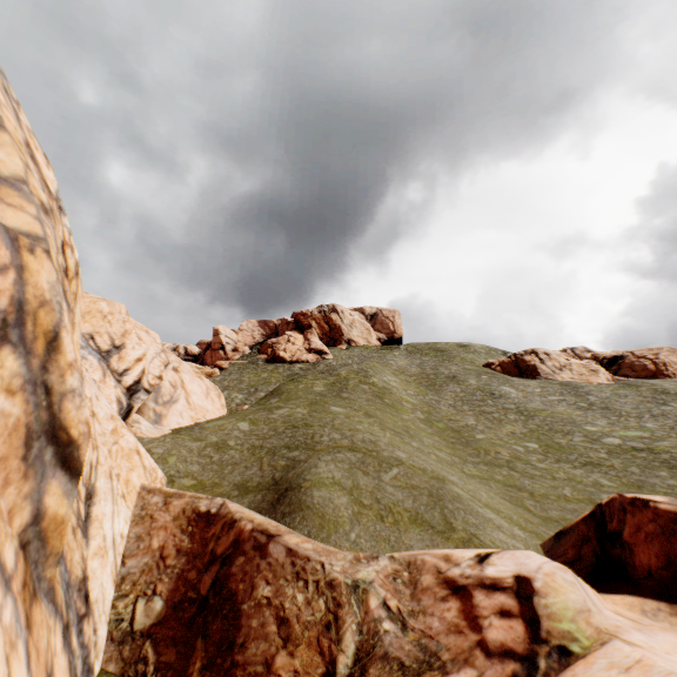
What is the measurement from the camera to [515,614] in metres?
6.83

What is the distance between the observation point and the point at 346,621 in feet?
24.7

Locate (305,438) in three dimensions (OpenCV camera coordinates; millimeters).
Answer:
(-1732, 5131, 19049)

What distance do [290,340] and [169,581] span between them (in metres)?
66.9

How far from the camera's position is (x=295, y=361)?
69.4 meters

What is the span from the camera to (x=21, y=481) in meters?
4.27

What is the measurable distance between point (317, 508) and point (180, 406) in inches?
637

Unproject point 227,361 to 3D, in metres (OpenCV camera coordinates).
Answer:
(-21.61, 4.55, 72.03)

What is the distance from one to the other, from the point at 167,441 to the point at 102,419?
25.6ft

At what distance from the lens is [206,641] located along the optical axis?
766 cm

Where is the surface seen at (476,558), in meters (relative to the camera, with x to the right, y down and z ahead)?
(3.05, 4.91, 8.49)

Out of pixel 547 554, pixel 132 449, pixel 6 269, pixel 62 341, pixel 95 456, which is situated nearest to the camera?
pixel 6 269

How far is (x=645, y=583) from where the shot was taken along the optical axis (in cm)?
951

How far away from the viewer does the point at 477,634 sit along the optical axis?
6.71 metres

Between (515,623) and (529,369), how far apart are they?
2264 inches

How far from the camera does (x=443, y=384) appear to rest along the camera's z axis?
48.9 metres

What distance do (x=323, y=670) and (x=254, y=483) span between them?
8721mm

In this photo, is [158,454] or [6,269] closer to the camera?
[6,269]

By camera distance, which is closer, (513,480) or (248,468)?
(248,468)

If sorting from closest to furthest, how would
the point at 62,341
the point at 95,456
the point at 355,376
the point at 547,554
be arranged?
the point at 62,341, the point at 95,456, the point at 547,554, the point at 355,376

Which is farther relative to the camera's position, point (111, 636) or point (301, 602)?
point (111, 636)

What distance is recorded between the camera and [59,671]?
4394 mm

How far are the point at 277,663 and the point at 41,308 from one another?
24.1 ft
